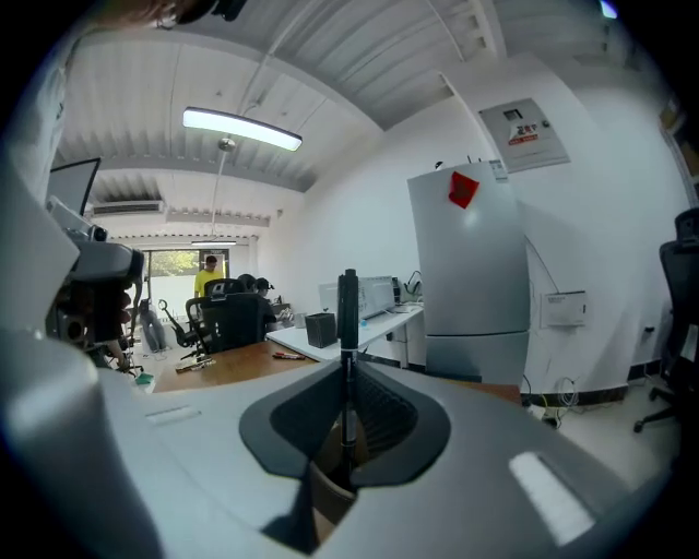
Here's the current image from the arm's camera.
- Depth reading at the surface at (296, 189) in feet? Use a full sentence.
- The z-distance from the camera to the surface at (296, 189) is 8.5 feet.
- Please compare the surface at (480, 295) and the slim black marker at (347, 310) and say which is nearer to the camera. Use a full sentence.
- Checking the surface at (480, 295) against the slim black marker at (347, 310), the one with less depth is the slim black marker at (347, 310).
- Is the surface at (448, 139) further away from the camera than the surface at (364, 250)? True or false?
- false
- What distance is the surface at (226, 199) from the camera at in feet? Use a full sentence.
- The camera is separated from the surface at (226, 199) by 8.4 feet.
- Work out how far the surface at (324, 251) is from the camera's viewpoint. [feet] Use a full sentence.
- The range from the camera to the surface at (324, 251) is 7.8 feet.
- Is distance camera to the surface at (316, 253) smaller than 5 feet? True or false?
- false
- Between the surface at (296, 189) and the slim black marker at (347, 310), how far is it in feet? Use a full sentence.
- The slim black marker at (347, 310) and the surface at (296, 189) sit about 10.1 feet from each other.
